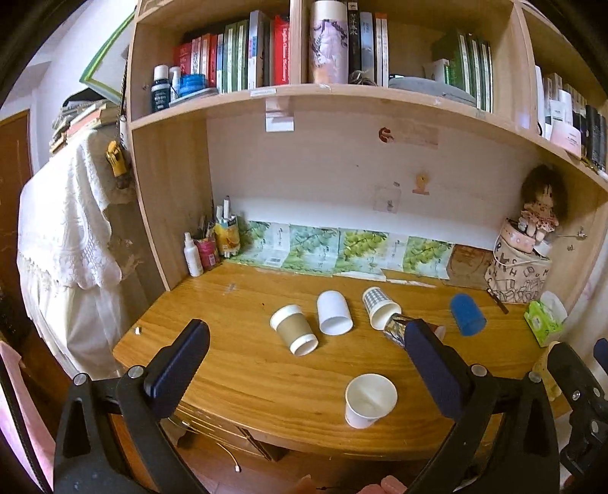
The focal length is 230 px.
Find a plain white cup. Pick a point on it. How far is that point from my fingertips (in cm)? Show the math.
Where the fingertips would meet: at (304, 315), depth ≈ 13.1 cm
Plain white cup: at (334, 316), depth ≈ 44.1 cm
Ahead = object depth - fingertip depth = 44.1 - 13.1 = 31.0 cm
Right of the fingertips ≈ 5.9 cm
Down from the fingertips ≈ 8.5 cm
Total distance = sqrt(ahead^2 + right^2 + down^2) = sqrt(31.0^2 + 5.9^2 + 8.5^2) = 32.7 cm
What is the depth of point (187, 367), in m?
0.083
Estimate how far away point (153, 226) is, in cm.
49.2
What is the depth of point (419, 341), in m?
0.091
